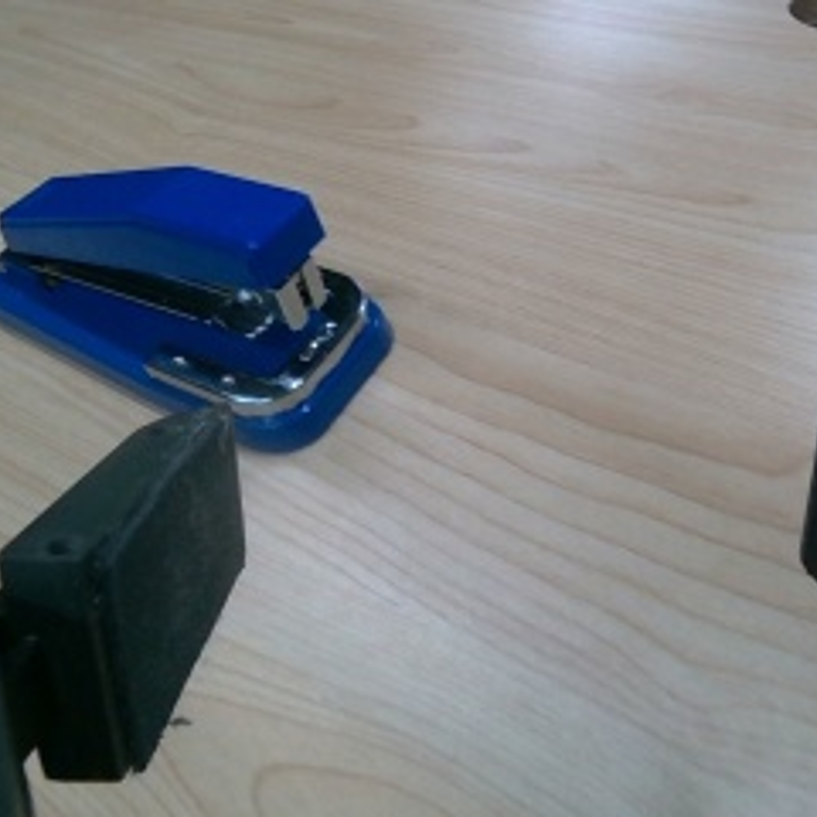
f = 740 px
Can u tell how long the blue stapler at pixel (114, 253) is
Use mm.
115

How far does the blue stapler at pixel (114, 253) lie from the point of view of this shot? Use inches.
7.7

